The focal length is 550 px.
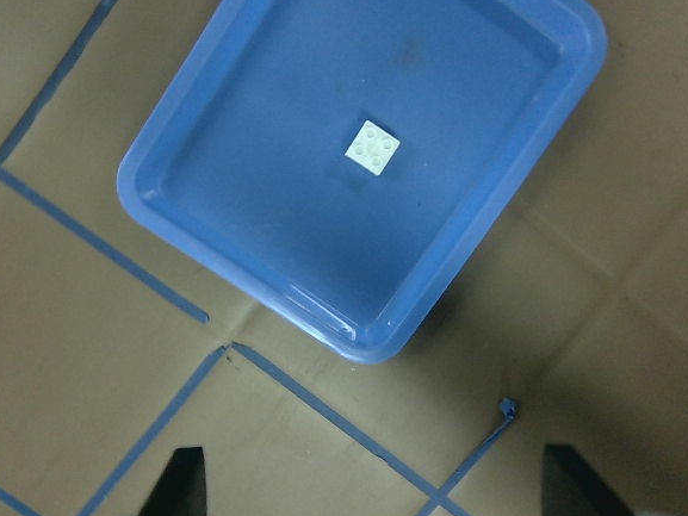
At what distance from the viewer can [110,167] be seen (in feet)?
1.478

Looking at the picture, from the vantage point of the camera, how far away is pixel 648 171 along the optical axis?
47.0 cm

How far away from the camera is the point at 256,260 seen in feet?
1.517

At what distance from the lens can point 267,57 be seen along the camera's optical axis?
443 millimetres

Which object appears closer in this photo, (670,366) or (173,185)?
(173,185)

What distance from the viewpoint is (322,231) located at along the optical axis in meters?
0.464

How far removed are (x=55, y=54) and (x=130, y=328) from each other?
231mm

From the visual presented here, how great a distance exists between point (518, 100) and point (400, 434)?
0.995 feet

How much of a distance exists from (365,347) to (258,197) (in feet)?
0.499

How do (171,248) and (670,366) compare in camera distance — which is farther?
(670,366)

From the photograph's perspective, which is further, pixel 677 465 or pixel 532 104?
pixel 677 465

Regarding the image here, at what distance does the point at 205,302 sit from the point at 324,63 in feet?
0.726

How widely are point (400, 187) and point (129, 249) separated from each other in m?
0.233

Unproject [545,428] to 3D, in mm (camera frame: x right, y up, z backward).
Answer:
(180, -152, -499)

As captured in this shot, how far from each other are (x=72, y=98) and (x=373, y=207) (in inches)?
10.25

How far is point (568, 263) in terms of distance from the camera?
479 millimetres

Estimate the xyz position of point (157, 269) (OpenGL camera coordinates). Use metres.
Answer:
(-0.157, -0.010, -0.464)

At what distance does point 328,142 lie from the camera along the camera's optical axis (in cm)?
45.4

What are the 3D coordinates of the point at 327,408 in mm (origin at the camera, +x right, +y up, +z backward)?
(-15, -132, -487)

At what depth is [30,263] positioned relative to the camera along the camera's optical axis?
0.458 meters

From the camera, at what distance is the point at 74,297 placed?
46.4 cm
